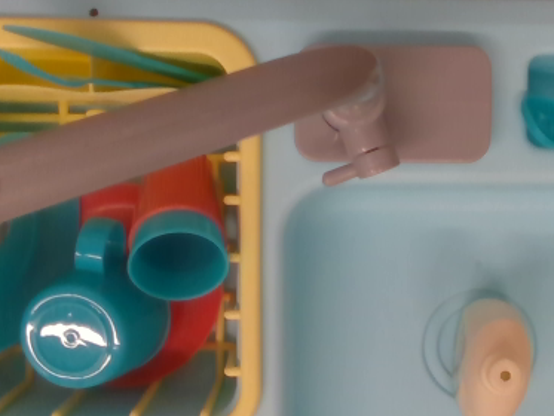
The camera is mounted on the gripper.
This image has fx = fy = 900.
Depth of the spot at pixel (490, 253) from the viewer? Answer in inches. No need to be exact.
18 inches.
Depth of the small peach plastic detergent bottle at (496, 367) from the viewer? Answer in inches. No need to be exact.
14 inches from the camera.
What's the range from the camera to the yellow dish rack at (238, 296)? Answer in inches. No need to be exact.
Somewhere near 16 inches.
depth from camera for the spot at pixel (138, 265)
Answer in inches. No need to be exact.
Depth: 15 inches.
